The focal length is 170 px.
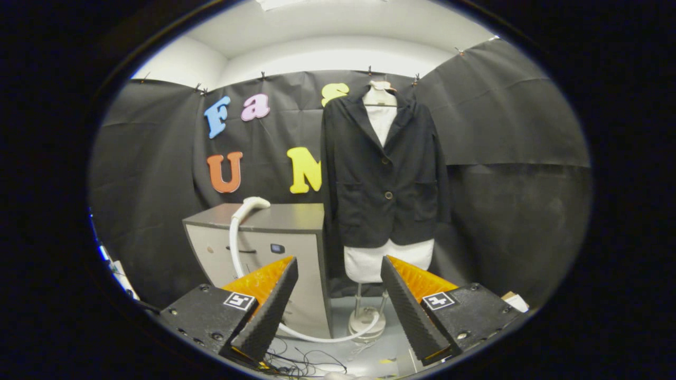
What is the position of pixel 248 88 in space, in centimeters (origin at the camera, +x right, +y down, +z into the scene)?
(-69.5, -88.5, 86.0)

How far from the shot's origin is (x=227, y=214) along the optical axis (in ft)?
1.778

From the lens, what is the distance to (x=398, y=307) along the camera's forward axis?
87 millimetres

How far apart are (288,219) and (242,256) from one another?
0.724ft

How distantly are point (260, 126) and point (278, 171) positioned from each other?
0.376 meters

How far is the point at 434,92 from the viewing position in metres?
0.773

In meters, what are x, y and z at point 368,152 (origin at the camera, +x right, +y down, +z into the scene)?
(0.086, -0.153, 0.541)

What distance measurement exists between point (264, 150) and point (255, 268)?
82.8cm

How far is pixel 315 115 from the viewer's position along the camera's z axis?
3.236 feet

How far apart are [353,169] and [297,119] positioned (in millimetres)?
706

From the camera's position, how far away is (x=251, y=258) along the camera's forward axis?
0.452 meters

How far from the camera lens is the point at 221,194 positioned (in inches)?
38.74

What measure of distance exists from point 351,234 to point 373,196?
16.2cm

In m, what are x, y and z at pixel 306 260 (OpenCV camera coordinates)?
(-0.110, 0.233, 0.463)

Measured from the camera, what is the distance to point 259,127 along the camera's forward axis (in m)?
0.943

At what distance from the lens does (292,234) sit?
1.467ft

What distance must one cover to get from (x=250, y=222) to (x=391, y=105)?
0.698 m

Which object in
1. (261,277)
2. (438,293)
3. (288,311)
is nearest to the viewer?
(438,293)

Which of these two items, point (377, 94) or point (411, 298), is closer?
point (411, 298)

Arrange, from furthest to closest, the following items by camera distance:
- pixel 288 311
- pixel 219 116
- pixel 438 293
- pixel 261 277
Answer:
pixel 219 116 → pixel 288 311 → pixel 261 277 → pixel 438 293

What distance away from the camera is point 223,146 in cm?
92.4

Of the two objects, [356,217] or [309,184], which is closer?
[356,217]

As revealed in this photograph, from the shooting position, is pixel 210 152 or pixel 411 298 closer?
pixel 411 298
